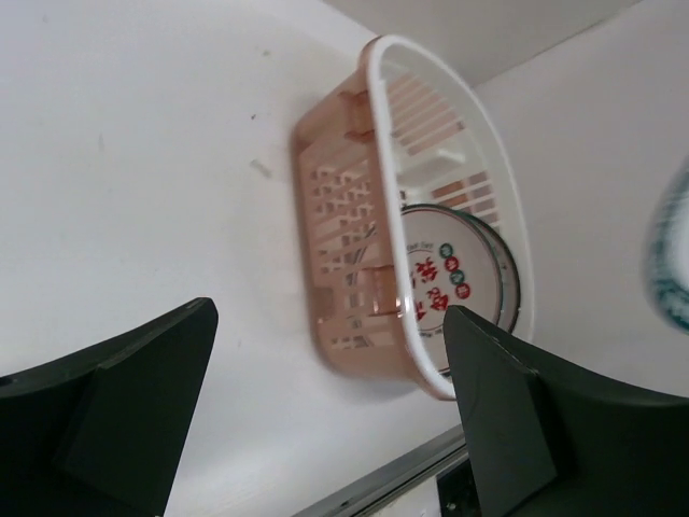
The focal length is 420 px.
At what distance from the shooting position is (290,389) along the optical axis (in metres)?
0.47

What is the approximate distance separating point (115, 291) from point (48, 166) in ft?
0.37

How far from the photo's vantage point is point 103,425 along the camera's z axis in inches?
3.28

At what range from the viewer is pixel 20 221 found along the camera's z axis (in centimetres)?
31.5

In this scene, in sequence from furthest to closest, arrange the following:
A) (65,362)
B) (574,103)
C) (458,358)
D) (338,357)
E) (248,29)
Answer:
(574,103) → (248,29) → (338,357) → (458,358) → (65,362)

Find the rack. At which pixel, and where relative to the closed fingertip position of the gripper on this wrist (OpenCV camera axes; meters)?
(345, 248), offset (0.007, -0.032, 0.302)

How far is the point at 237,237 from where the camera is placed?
17.98 inches

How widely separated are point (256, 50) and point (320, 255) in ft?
0.92

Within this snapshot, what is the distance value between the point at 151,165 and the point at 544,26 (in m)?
0.78

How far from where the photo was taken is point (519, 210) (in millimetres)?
624

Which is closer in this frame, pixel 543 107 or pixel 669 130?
pixel 669 130

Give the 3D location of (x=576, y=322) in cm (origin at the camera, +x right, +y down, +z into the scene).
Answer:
(46.0, 11.9, 83.2)

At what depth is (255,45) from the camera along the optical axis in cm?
53.5

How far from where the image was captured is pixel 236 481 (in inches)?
15.71

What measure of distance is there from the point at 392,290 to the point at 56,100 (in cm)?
33.1

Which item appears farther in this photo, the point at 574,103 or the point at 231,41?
the point at 574,103

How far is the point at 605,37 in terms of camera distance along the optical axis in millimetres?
804

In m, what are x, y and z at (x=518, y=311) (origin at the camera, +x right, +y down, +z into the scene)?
(0.184, 0.052, 0.446)
